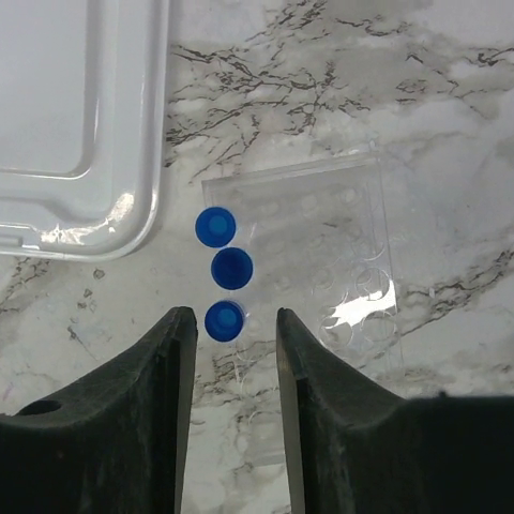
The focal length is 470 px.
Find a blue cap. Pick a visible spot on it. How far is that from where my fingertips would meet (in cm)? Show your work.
Where the fingertips would meet: at (234, 319), depth ≈ 14.9 cm
Blue cap: at (215, 224), depth ≈ 14.8 cm
Forward = object depth - fingertip depth = 14.8 - 14.9 = -0.1 cm
Right of the fingertips ≈ -0.6 cm
Down from the fingertips ≈ -3.0 cm
Distance = √(forward² + right² + down²) = √((-0.1)² + (-0.6)² + (-3.0)²) = 3.1 cm
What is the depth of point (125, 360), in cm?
10.0
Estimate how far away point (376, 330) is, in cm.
23.8
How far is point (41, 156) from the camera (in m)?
0.214
